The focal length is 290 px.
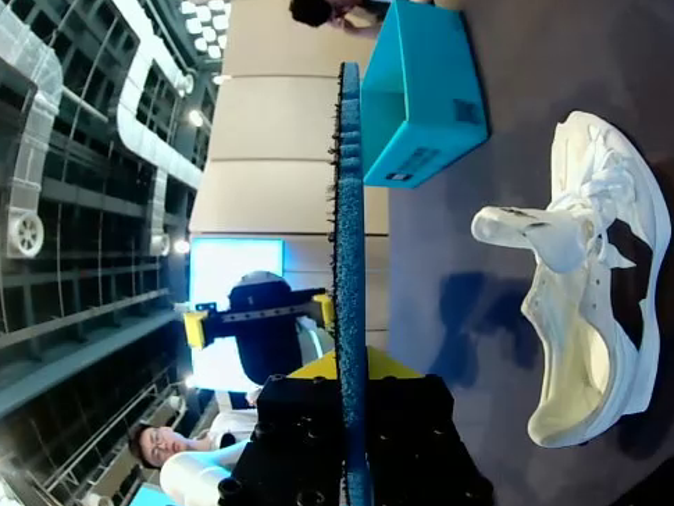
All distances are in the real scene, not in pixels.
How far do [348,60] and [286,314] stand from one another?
102.33 inches

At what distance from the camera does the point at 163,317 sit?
5444 mm

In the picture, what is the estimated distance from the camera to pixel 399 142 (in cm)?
44.4

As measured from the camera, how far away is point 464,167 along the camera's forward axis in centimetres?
47.5

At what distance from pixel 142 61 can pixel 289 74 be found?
369.4cm

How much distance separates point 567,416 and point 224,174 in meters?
2.350

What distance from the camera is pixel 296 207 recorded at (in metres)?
2.059

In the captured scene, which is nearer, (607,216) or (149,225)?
(607,216)

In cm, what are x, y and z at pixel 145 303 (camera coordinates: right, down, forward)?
(-415.6, 112.8, 529.7)

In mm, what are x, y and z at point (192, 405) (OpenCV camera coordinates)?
(-3365, 3509, 5505)

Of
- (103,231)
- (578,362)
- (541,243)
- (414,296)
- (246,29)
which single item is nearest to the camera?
(541,243)

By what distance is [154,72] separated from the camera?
4100mm

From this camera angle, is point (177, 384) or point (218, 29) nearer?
point (218, 29)

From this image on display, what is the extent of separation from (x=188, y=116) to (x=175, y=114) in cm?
31.5

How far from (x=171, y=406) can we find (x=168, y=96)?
6.621 metres

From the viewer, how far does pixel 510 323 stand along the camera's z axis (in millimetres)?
352

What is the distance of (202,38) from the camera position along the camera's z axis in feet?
13.959

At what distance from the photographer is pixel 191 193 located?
19.421ft

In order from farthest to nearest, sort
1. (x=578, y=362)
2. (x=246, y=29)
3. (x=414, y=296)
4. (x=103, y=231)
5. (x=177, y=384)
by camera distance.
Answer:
(x=177, y=384) > (x=103, y=231) > (x=246, y=29) > (x=414, y=296) > (x=578, y=362)

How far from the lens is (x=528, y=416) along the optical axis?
0.282 m

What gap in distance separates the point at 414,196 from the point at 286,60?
2.194 metres

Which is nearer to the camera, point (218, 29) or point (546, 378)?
point (546, 378)

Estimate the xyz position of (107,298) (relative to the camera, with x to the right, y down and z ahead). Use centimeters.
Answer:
(-431.6, 89.1, 421.4)
